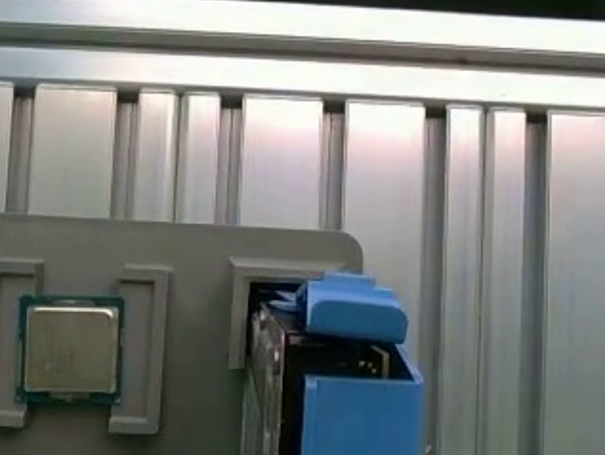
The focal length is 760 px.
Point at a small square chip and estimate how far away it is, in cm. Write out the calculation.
Position in the image: (67, 333)
Edges: (69, 297), (69, 402)
Size in pixels = 402 - 297 = 105 px
True size ≈ 3.6 cm
Distance from the camera = focal length * true size / size in pixels = 760 * 3.6 / 105 = 26.1 cm
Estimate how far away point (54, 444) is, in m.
0.267
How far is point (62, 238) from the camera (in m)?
0.271
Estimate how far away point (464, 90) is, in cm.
29.0
